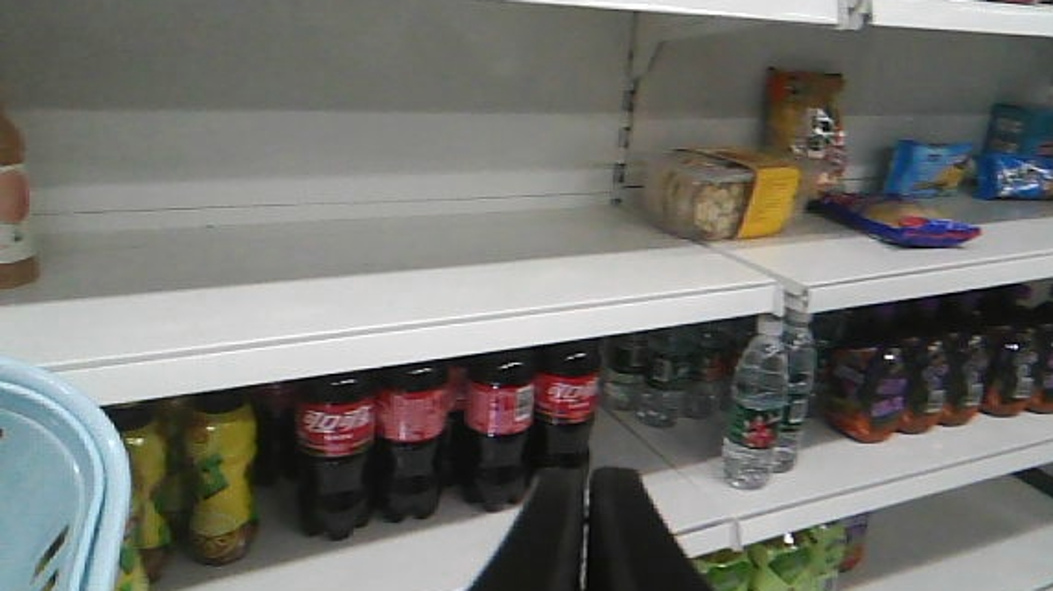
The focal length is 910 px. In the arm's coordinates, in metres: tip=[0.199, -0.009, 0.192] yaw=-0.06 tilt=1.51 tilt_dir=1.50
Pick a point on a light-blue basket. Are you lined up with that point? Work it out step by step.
Light-blue basket: pixel (63, 457)
Spot straight below the gripper: below the image
Gap right in the image ≈ -0.160 m
Gap up in the image ≈ 0.164 m
Image right, in the arm's axes = (cos(yaw), sin(yaw)) = (cos(-0.06), sin(-0.06)) = (0.998, -0.060)
Image up, in the arm's axes = (-sin(yaw), cos(yaw)) = (0.060, 0.998)
Move = gap right * image right + gap up * image up = -0.160 * (0.998, -0.060) + 0.164 * (0.060, 0.998) = (-0.150, 0.173) m
New position = tip + move = (0.199, -0.009) + (-0.150, 0.173) = (0.049, 0.164) m
Distance to move = sqrt((-0.150)^2 + 0.173^2) = 0.229 m
Lined up (within 0.02 m)? 0.229 >= 0.02, so no
